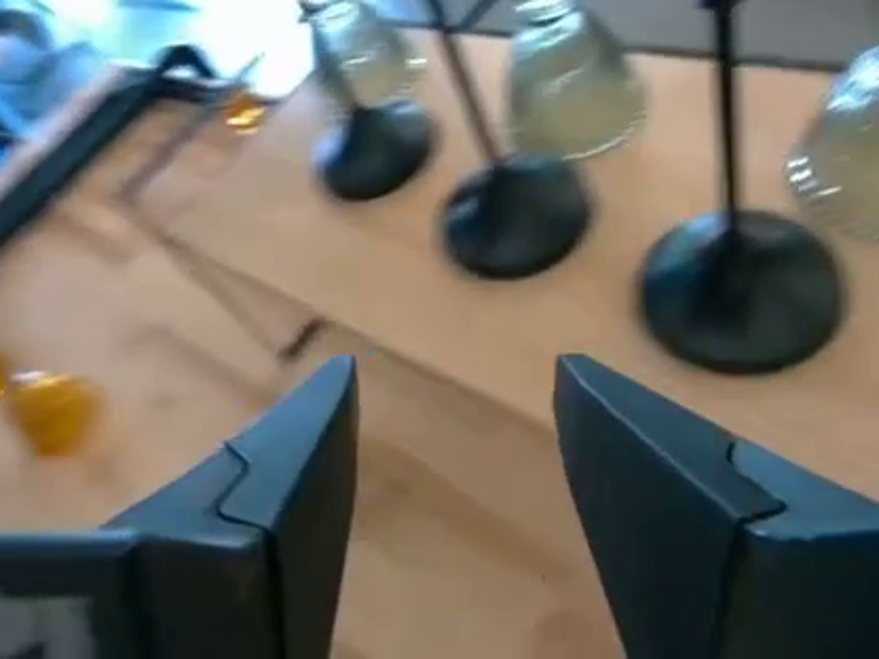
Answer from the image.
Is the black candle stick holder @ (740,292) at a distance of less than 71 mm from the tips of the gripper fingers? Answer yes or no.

no

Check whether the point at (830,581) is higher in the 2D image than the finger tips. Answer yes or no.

no

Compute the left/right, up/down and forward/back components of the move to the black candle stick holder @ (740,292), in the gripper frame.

98 mm right, 28 mm down, 110 mm forward

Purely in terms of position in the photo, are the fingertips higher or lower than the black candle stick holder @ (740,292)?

lower

